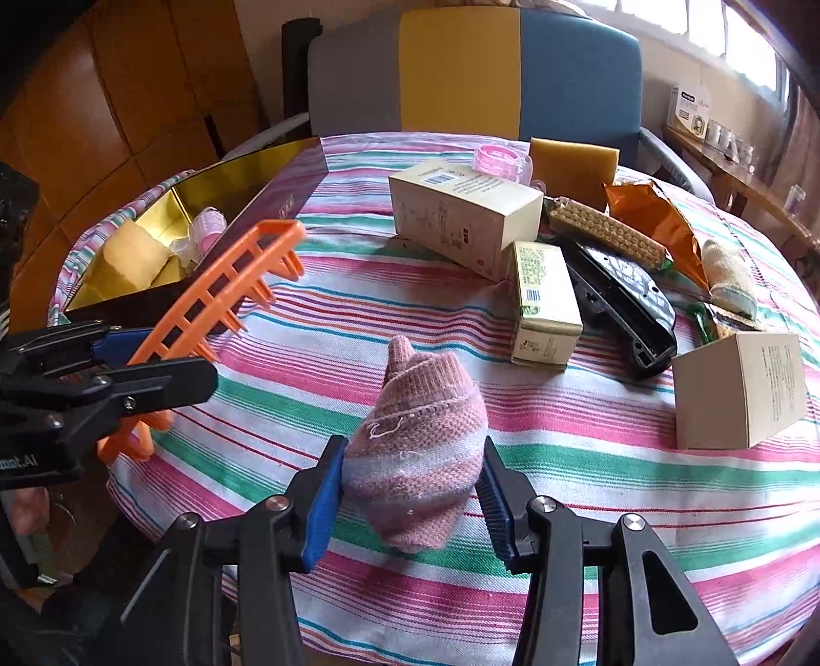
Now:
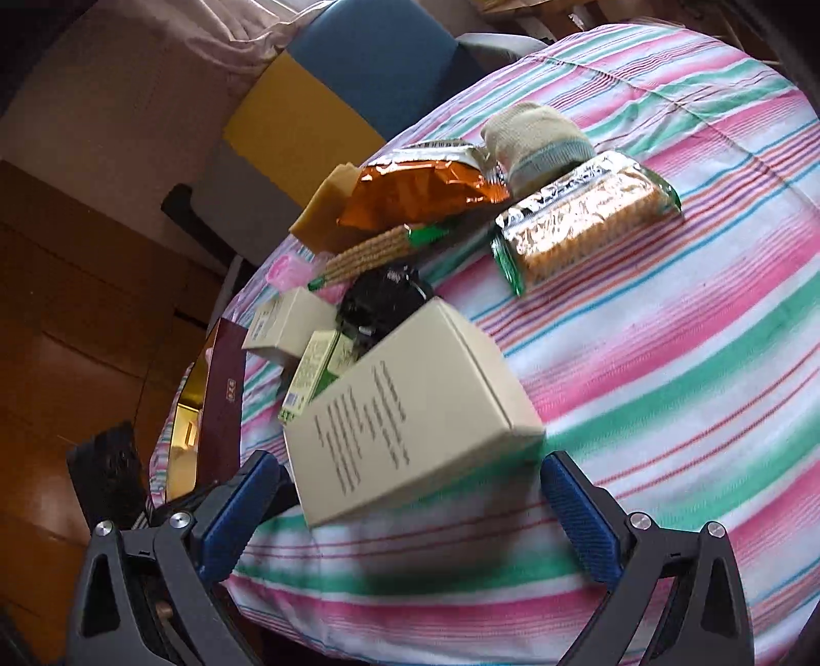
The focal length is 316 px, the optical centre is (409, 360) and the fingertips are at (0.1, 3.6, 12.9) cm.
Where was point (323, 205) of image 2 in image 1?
[593, 160]
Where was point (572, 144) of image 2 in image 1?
[754, 305]
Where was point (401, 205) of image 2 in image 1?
[655, 227]
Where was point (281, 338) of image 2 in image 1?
[510, 215]
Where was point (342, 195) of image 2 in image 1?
[610, 172]
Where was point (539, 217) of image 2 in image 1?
[731, 329]
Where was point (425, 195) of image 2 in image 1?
[673, 241]
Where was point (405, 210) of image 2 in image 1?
[654, 233]
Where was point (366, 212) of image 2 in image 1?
[625, 204]
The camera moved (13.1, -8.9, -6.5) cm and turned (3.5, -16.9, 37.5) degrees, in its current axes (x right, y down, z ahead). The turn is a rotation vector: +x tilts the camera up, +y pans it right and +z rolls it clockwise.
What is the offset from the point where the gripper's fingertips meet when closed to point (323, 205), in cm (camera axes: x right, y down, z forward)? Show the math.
Match in image 1: (593, 160)
Lens distortion: too large to triangulate
Depth ≈ 21.9 cm
Right of the camera ≈ -6.7 cm
Down from the camera ≈ -12.1 cm
Offset = (right, down, depth) − fingertips = (-6.7, -12.1, 21.9) − (0.1, 3.6, 12.9) = (-6.8, -15.7, 9.0) cm
Between the fingers? no
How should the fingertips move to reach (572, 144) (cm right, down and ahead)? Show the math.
Match in image 1: (754, 305)
Lens distortion: too large to triangulate
Depth ≈ 12.8 cm
Right of the camera ≈ 9.1 cm
Down from the camera ≈ -12.1 cm
Offset = (right, down, depth) − fingertips = (9.1, -12.1, 12.8) − (0.1, 3.6, 12.9) = (9.0, -15.7, -0.1) cm
Between the fingers? no
